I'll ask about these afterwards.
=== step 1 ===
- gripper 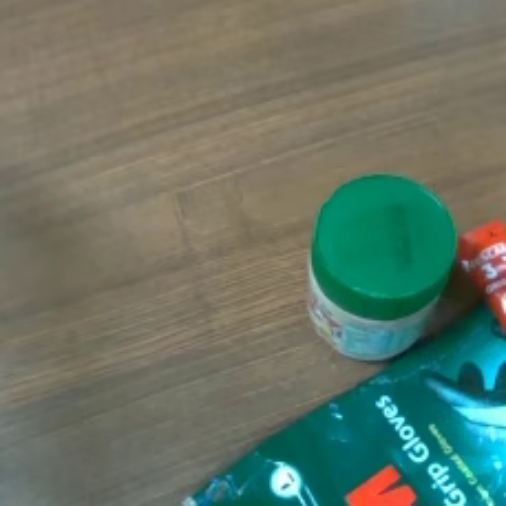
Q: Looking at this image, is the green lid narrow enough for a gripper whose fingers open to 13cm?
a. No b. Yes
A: b
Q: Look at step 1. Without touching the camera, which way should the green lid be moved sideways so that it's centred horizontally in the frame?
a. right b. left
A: b
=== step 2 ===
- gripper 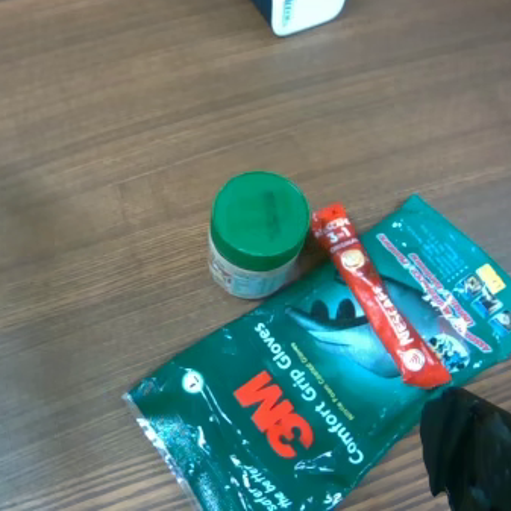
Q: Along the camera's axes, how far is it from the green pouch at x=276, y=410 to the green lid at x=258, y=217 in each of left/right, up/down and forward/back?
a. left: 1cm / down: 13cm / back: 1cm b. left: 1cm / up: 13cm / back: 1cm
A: b
